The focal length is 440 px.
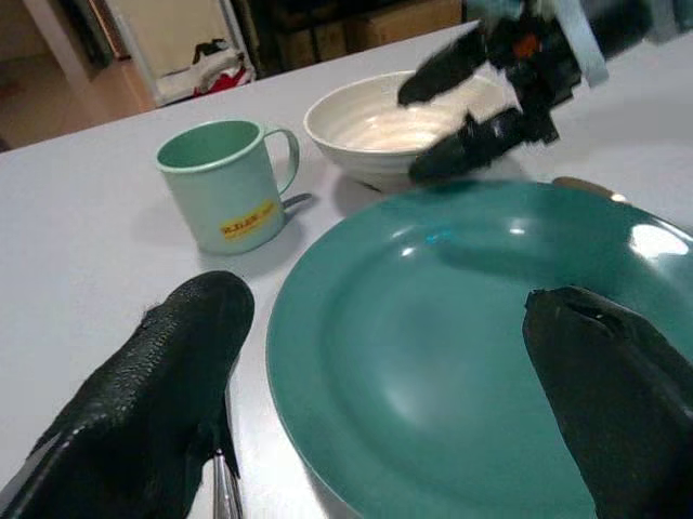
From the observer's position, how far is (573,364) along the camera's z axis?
8.1cm

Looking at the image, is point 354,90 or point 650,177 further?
point 354,90

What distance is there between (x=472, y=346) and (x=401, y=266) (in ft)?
0.24

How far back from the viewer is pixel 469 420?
0.20 meters

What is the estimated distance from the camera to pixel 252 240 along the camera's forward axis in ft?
1.08

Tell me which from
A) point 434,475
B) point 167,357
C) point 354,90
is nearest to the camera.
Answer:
point 167,357

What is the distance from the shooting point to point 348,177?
39.3cm

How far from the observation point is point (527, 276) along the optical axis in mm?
261

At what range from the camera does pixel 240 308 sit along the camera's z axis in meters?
0.09

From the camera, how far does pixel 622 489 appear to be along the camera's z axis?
6.9 centimetres

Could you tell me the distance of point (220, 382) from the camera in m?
0.08

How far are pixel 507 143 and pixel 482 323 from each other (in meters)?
0.10

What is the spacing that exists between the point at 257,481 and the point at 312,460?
46mm

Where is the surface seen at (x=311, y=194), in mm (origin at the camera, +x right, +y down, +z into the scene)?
(-33, -60, 384)

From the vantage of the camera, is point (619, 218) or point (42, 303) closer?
point (619, 218)

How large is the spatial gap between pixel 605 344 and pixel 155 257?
0.34 m

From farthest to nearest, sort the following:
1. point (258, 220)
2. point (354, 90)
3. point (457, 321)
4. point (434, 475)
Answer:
point (354, 90) > point (258, 220) > point (457, 321) > point (434, 475)

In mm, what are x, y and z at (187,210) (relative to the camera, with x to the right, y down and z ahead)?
(-113, -37, 308)

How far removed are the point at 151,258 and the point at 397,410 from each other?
24.1cm

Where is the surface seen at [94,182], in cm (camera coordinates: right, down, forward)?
(-27.7, -8.8, 47.7)

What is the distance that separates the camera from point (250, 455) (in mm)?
212

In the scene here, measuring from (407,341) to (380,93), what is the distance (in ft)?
0.88

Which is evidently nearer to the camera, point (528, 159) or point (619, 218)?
point (619, 218)
